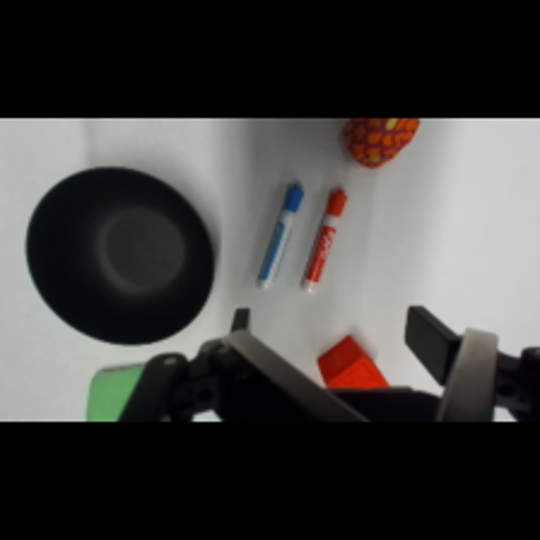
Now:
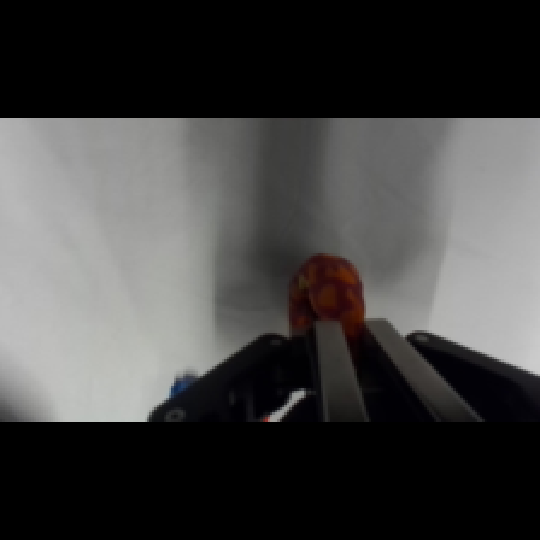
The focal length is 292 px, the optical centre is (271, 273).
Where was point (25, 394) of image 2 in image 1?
[204, 192]
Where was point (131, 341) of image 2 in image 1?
[264, 159]
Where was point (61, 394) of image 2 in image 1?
[223, 193]
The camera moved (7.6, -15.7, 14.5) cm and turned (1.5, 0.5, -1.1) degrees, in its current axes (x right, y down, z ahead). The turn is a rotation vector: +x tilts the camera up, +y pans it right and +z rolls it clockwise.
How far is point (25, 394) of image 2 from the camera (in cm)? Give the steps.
Same point in image 1: (204, 192)
Lens distortion: small
Without the rotation = (204, 192) rotated by (-1.5, -0.5, 1.1) degrees = (203, 199)
Shift in y = 199 − 394 = -195 px
Pixels from centre = 199 − 273 = -74 px
Depth = (focal length × move down − pixels from centre × move ahead) / shift = (292 × (-15.7) − (-74) × 14.5) / (-195) = (-4584.4 − (-1073)) / (-195) = -3511.4 / (-195) = 18.0 cm
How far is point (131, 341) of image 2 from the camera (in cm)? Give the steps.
Same point in image 1: (264, 159)
Lens distortion: small
Without the rotation = (264, 159) rotated by (-1.5, -0.5, 1.1) degrees = (264, 168)
Shift in y = 168 − 341 = -173 px
Pixels from centre = 168 − 273 = -105 px
Depth = (focal length × move down − pixels from centre × move ahead) / shift = (292 × (-15.7) − (-105) × 14.5) / (-173) = (-4584.4 − (-1522.5)) / (-173) = -3061.9 / (-173) = 17.7 cm
